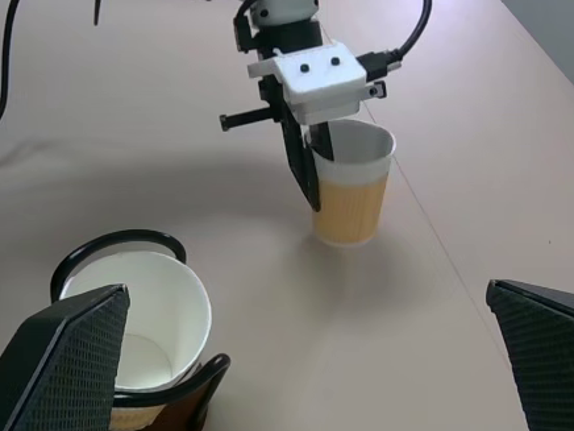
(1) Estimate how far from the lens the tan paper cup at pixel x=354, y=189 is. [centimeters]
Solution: approximately 40.3 cm
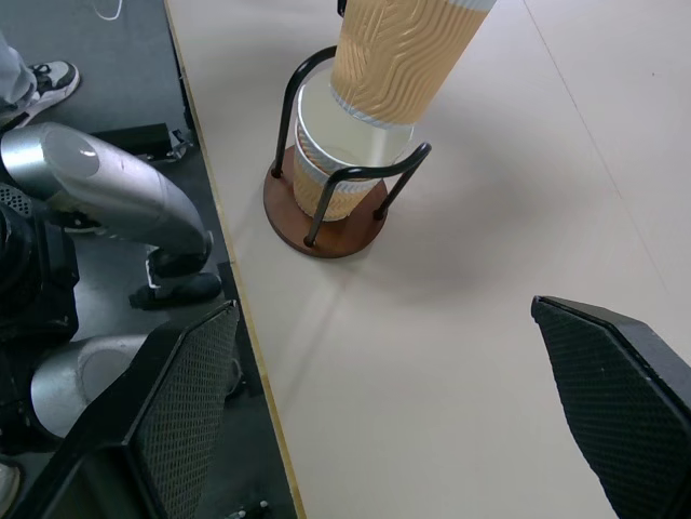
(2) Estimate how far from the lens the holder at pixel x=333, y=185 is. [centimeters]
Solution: approximately 24.4 cm
